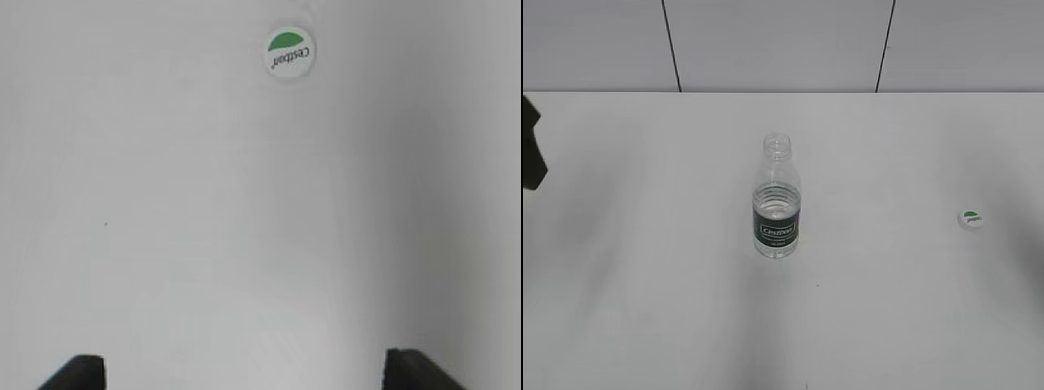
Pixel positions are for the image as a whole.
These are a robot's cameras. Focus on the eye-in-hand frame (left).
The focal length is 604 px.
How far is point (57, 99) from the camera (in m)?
0.380
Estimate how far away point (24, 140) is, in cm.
38.5
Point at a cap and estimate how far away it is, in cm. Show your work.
Position in the image: (290, 53)
Endpoints: (266, 53), (315, 53)
Apparent span = 315 - 266 = 49 px
Actual span ≈ 2.9 cm
Distance from the camera = focal length · actual span / apparent span = 604 · 2.9 / 49 = 35.7 cm
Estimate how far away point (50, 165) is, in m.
0.383
